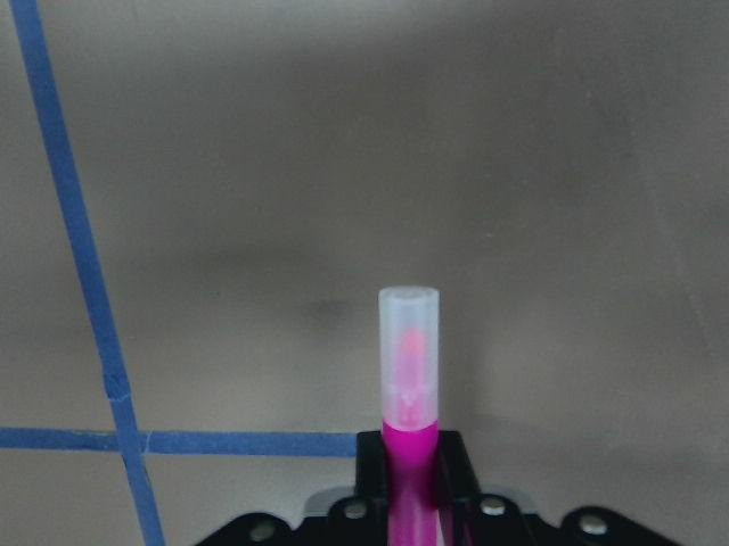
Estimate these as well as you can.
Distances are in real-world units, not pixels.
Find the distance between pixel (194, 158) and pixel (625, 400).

0.159 metres

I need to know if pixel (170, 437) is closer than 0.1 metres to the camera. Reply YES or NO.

NO

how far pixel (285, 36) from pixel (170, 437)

0.150 metres

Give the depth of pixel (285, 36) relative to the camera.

0.153 metres

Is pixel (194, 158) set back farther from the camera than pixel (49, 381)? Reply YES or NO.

NO

